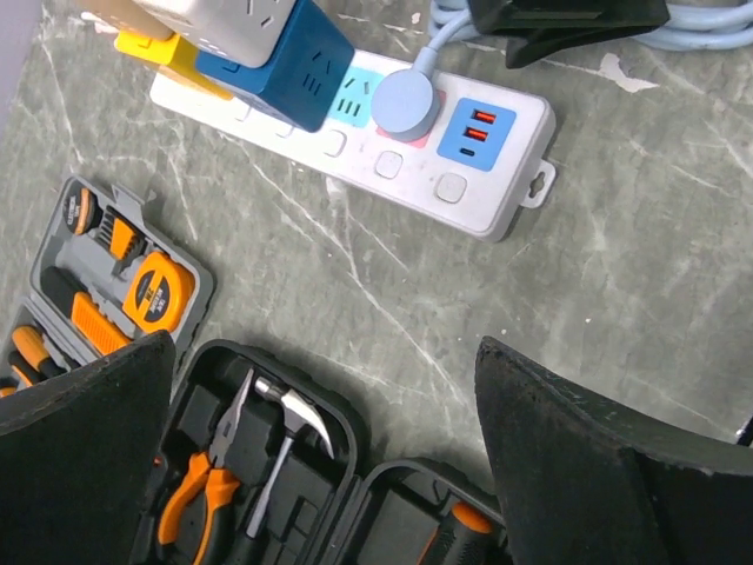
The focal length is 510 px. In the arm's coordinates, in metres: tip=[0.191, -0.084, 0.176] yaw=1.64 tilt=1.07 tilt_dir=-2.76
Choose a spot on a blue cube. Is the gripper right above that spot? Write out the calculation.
Blue cube: pixel (288, 88)
Spot straight below the gripper: (477, 342)
Error right in the picture ≈ -0.084 m
Error up in the picture ≈ 0.141 m
Picture right, in the arm's axes = (cos(yaw), sin(yaw)) = (cos(1.64), sin(1.64)) = (-0.069, 0.998)
Picture up, in the arm's axes = (-sin(yaw), cos(yaw)) = (-0.998, -0.069)
Move = error right × picture right + error up × picture up = -0.084 × (-0.069, 0.998) + 0.141 × (-0.998, -0.069) = (-0.135, -0.094) m
Goal = tip + move = (0.191, -0.084) + (-0.135, -0.094) = (0.056, -0.178) m
Distance to move = √((-0.135)² + (-0.094)²) = 0.165 m
Lined up (within 0.02 m)? 0.165 ≥ 0.02, so no
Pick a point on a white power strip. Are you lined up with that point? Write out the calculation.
White power strip: pixel (465, 194)
Spot straight below the gripper: (477, 342)
Error right in the picture ≈ 0.004 m
Error up in the picture ≈ 0.080 m
Picture right, in the arm's axes = (cos(yaw), sin(yaw)) = (cos(1.64), sin(1.64)) = (-0.069, 0.998)
Picture up, in the arm's axes = (-sin(yaw), cos(yaw)) = (-0.998, -0.069)
Move = error right × picture right + error up × picture up = 0.004 × (-0.069, 0.998) + 0.080 × (-0.998, -0.069) = (-0.080, -0.002) m
Goal = tip + move = (0.191, -0.084) + (-0.080, -0.002) = (0.111, -0.086) m
Distance to move = √((-0.080)² + (-0.002)²) = 0.080 m
Lined up (within 0.02 m)? 0.080 ≥ 0.02, so no
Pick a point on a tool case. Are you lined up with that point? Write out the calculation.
Tool case: pixel (354, 514)
Spot straight below the gripper: (477, 342)
Error right in the picture ≈ -0.065 m
Error up in the picture ≈ -0.101 m
Picture right, in the arm's axes = (cos(yaw), sin(yaw)) = (cos(1.64), sin(1.64)) = (-0.069, 0.998)
Picture up, in the arm's axes = (-sin(yaw), cos(yaw)) = (-0.998, -0.069)
Move = error right × picture right + error up × picture up = -0.065 × (-0.069, 0.998) + (-0.101) × (-0.998, -0.069) = (0.105, -0.058) m
Goal = tip + move = (0.191, -0.084) + (0.105, -0.058) = (0.296, -0.142) m
Distance to move = √(0.105² + (-0.058)²) = 0.120 m
Lined up (within 0.02 m)? 0.120 ≥ 0.02, so no
